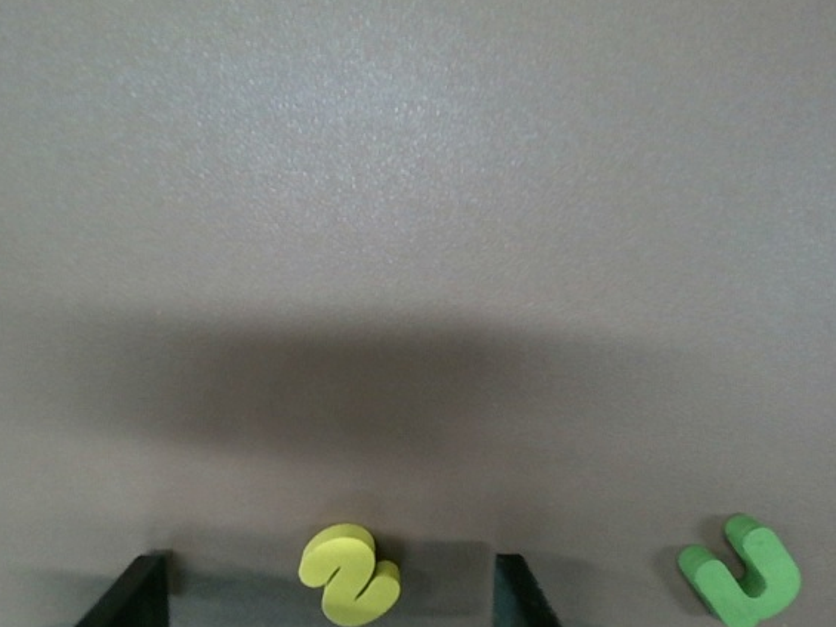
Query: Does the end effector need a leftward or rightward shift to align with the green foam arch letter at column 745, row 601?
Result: Right.
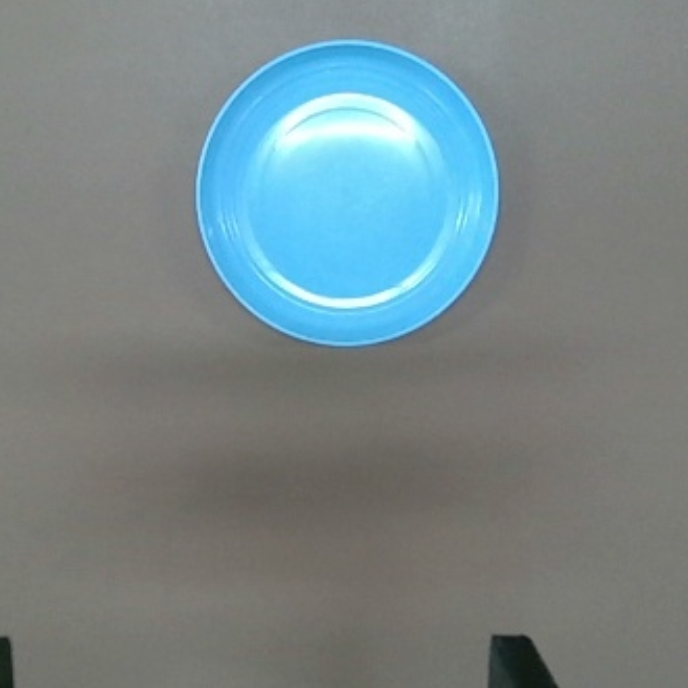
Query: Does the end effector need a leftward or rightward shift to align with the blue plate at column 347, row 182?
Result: Right.
